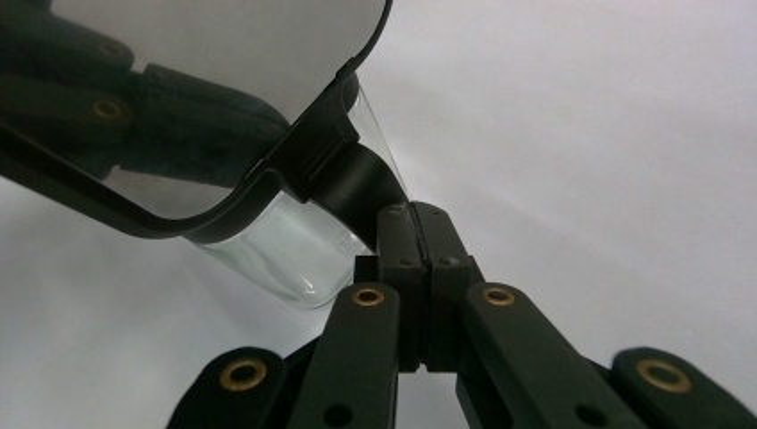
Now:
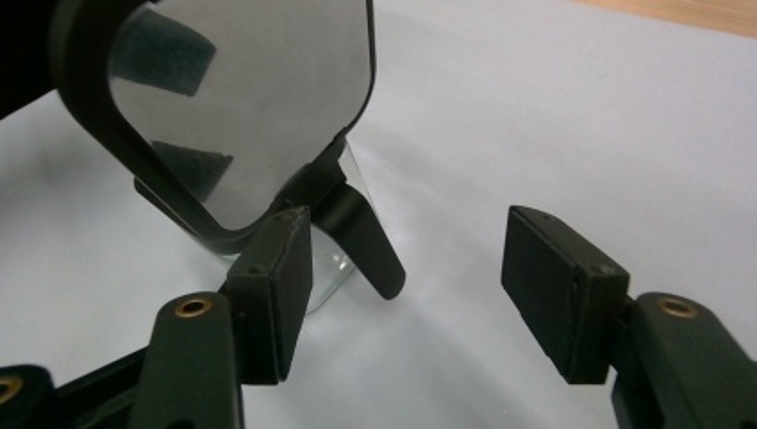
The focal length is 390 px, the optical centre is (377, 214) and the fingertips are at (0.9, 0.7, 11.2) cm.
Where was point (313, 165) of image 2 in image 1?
[306, 115]
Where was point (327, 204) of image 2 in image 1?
[332, 173]
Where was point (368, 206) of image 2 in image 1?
[391, 175]
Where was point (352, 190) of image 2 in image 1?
[368, 152]
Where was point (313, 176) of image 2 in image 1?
[307, 132]
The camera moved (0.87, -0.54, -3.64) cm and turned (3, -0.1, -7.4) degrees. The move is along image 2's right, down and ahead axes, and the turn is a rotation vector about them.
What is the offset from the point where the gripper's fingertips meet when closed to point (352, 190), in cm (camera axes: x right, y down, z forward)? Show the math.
In image 1: (368, 152)
Lens distortion: small
Corrected for the turn = (368, 152) rotated by (-3, 0.1, 7.4) degrees = (375, 172)
Disparity in x = 375 - 352 = 23 px
Pixels from centre = 375 - 377 = -2 px
Depth = (focal length × move right - pixels from centre × move ahead) / disparity = (390 × 0.87 - (-2) × (-3.64)) / 23 = (339.3 - 7.28) / 23 = 332.02 / 23 = 14.4 cm
Right of the camera = (x - centre x) × depth / focal length = (352 - 377) × 14.4 / 390 = -0.9 cm
Down from the camera = (y - centre y) × depth / focal length = (190 - 214) × 14.4 / 390 = -0.9 cm
From the fingertips = (right, down, depth) - fingertips = (-0.9, -0.9, 14.4) - (0.9, 0.7, 11.2) = (-1.8, -1.6, 3.2) cm
Would the fingertips close on that exact spot? no
